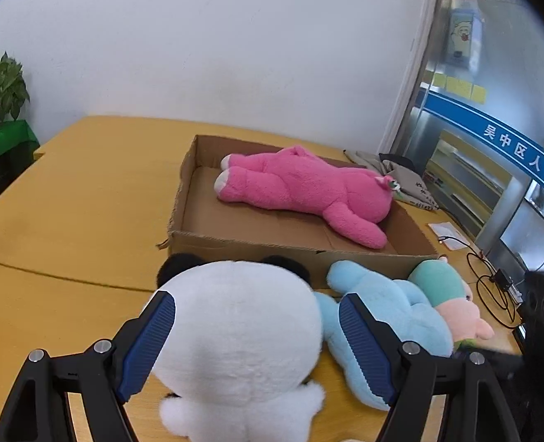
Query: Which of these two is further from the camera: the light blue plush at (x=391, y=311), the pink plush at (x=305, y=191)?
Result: The pink plush.
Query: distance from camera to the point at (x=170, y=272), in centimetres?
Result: About 24 centimetres.
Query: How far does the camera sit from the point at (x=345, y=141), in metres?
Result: About 1.09 metres.
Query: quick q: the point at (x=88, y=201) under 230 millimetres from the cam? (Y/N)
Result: N.
